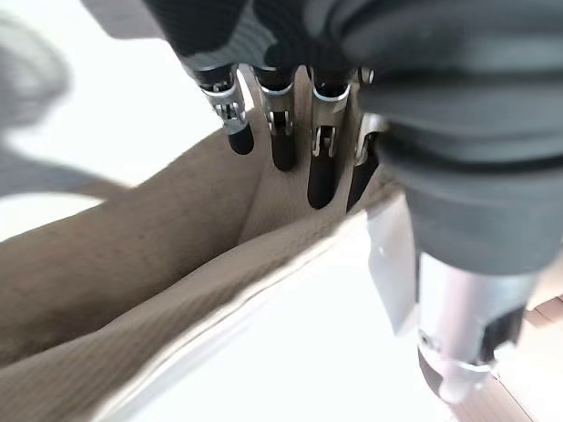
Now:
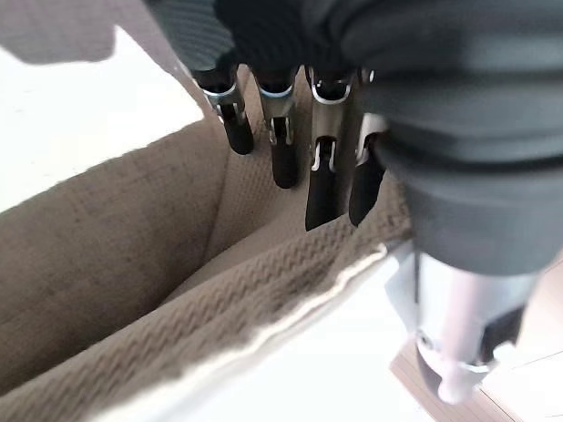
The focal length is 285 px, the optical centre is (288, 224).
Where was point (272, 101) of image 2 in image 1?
on the gripper
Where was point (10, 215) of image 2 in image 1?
[208, 141]
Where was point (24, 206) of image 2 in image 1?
[218, 135]
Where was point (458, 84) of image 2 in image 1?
on the gripper
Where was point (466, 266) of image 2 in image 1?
on the gripper
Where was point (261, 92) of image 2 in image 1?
on the gripper
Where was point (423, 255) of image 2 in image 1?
on the gripper
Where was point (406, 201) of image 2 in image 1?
on the gripper
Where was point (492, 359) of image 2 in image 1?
on the gripper
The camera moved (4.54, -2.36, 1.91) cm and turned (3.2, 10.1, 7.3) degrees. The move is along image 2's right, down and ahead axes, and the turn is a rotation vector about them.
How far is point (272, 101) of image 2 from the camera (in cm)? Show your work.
In image 1: it moves with the camera, so can't triangulate
Estimated depth ≈ 12.3 cm
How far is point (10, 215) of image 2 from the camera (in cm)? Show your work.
In image 1: (208, 141)
Lens distortion: small
Without the rotation = (208, 141) rotated by (-3.2, -10.1, -7.3) degrees = (142, 167)
Disparity in x = 142 - 10 = 132 px
Pixels from centre = 142 - 288 = -146 px
Depth = (focal length · move right - pixels from centre · move ahead) / disparity = (285 · 4.54 - (-146) · 1.91) / 132 = (1293.9 - (-278.86)) / 132 = 1572.76 / 132 = 11.9 cm
